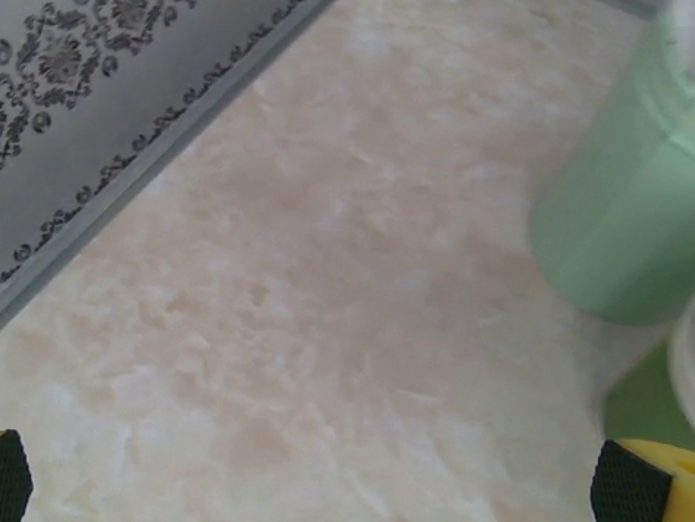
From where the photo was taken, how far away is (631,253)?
295mm

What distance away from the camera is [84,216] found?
403 mm

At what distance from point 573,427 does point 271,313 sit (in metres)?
0.177

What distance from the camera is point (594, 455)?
31.2 centimetres

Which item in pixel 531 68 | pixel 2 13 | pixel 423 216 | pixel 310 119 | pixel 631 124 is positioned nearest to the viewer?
pixel 631 124

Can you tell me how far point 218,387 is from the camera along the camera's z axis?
314 millimetres

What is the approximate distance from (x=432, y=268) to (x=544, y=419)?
10.5cm

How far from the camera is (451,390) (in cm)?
32.3

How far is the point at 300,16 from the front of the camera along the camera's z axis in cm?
48.5

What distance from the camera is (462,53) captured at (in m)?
0.447

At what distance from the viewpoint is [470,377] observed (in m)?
0.328

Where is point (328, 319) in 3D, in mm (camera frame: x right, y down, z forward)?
(-12, 34, 338)

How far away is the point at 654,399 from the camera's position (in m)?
0.255

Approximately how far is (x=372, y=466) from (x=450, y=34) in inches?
13.02

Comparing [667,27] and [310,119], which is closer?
[667,27]

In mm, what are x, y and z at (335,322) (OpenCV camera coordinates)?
(-7, 36, 338)

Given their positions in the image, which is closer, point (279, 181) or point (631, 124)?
point (631, 124)

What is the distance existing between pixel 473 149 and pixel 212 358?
0.225 m

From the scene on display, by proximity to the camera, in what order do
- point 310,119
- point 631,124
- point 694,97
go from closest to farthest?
point 694,97
point 631,124
point 310,119

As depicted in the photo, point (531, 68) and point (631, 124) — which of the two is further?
point (531, 68)

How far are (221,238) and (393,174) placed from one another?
122mm

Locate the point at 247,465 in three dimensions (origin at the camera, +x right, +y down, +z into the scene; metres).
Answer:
(-0.052, 0.106, 0.297)

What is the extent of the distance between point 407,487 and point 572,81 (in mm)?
317
